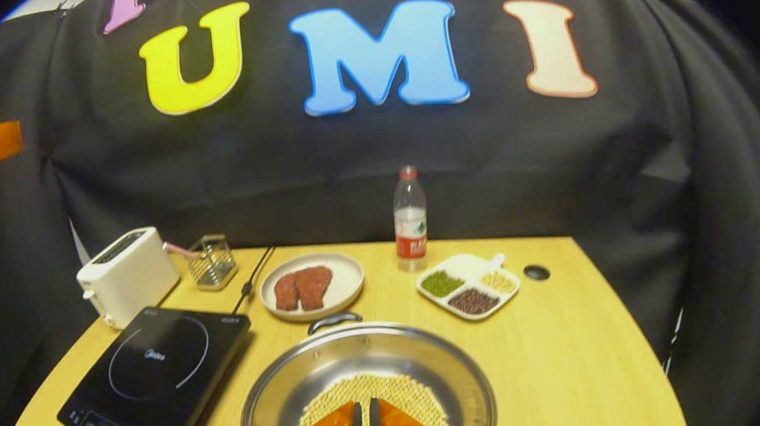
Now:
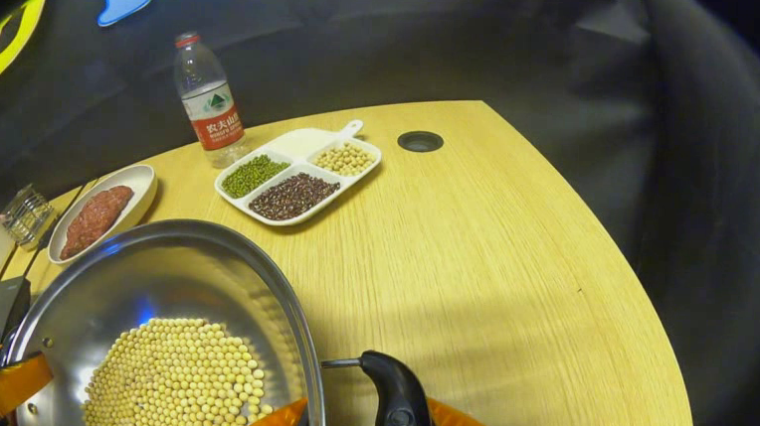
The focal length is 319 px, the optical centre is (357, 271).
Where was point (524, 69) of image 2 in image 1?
[601, 215]
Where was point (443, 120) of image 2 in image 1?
[549, 255]
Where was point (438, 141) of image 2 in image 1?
[547, 273]
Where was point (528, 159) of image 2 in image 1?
[599, 284]
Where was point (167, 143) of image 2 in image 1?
[350, 237]
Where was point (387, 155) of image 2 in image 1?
[521, 281]
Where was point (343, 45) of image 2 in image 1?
[491, 194]
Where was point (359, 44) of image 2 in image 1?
[501, 194]
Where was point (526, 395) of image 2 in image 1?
[597, 398]
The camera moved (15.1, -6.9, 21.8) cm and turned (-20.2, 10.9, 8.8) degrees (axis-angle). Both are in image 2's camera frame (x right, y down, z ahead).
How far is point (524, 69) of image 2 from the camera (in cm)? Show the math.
In image 1: (601, 215)
Lens distortion: too large to triangulate
Estimated depth ~ 35.7 cm
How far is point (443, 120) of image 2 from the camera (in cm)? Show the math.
In image 1: (549, 255)
Lens distortion: too large to triangulate
Estimated depth ~ 39.0 cm
